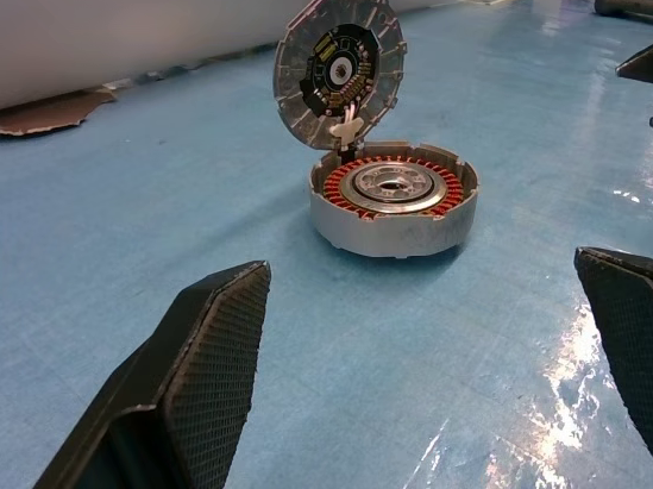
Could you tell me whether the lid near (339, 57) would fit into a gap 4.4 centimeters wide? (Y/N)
N.
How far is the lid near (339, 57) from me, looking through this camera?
It's roughly 25.6 centimeters from the lens.
